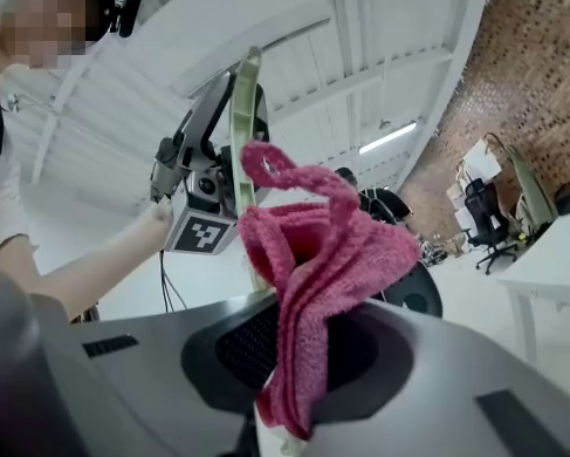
is the camera less than 0.54 m away from the spot at pixel (192, 95)
Yes or no?
Answer:
no
The spot at pixel (248, 100) is how far from the camera, in m? Tell me briefly.
Answer:
Looks like 0.15 m.
Which is at a greater distance from the camera, the spot at pixel (307, 100) or the spot at pixel (393, 102)? Tell me briefly.
Answer:
The spot at pixel (393, 102) lies farther out.
I'd like to know the distance between the spot at pixel (153, 103) and the spot at pixel (393, 102). Measure in m. Tell me briefly.
Answer:
Close to 3.41 m.
What distance separates the spot at pixel (335, 158) from the camera, in m? Tell me briefly.
Answer:
The camera is 3.38 m from the spot at pixel (335, 158).
Looking at this photo, what's the depth of the spot at pixel (153, 103), in m? Tell me briefly.
Answer:
Roughly 1.32 m.
Does the spot at pixel (327, 39) sit beyond the 0.7 m mark from the camera? Yes or no?
Answer:
yes
